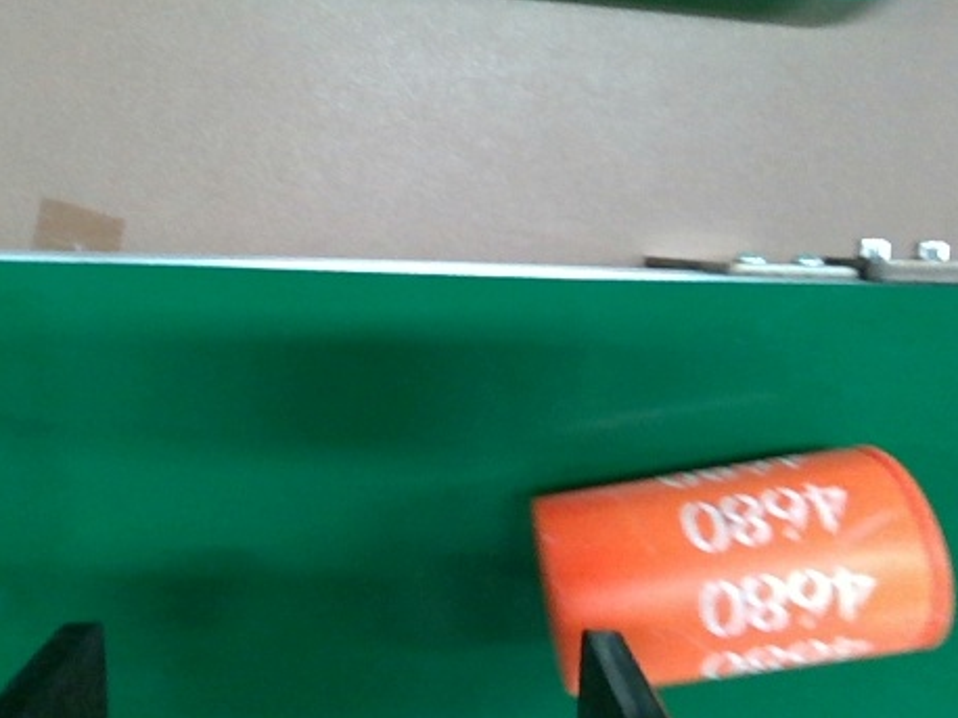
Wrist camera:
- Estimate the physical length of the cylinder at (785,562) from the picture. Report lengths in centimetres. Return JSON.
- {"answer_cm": 8.8}
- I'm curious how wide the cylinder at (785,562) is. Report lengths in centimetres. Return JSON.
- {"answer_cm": 4.7}
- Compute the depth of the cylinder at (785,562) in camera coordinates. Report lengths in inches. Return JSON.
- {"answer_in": 7.0}
